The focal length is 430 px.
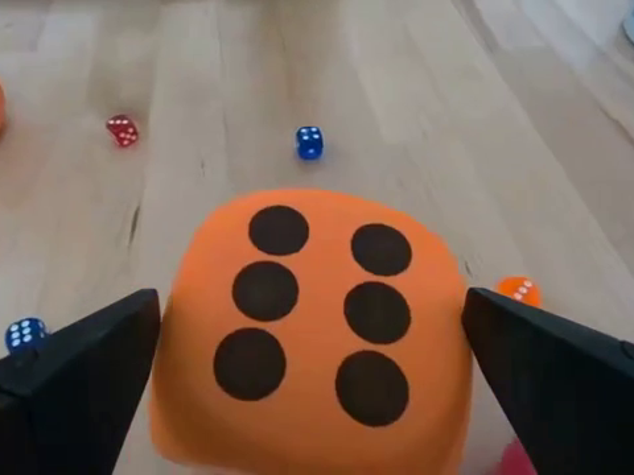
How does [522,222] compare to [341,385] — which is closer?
[341,385]

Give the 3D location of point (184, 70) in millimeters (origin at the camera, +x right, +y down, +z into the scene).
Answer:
(-95, -120, 300)

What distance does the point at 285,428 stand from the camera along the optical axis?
0.303 ft

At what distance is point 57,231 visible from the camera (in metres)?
0.216

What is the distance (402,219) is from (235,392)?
0.064m

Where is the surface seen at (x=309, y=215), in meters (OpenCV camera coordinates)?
(-0.002, -0.006, 0.118)

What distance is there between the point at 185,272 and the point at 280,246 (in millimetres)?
26

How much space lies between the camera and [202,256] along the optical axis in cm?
11.1

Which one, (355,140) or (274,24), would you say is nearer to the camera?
(355,140)

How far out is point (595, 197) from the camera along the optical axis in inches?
9.59

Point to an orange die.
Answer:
[311, 329]

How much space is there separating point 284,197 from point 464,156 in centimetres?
17.0

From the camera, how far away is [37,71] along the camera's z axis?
296mm

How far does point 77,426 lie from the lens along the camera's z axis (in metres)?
0.068

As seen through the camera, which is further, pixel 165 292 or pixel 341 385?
pixel 165 292

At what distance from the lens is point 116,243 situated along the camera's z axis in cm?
21.3

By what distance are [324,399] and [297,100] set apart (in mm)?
226

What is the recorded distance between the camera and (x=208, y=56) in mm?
311
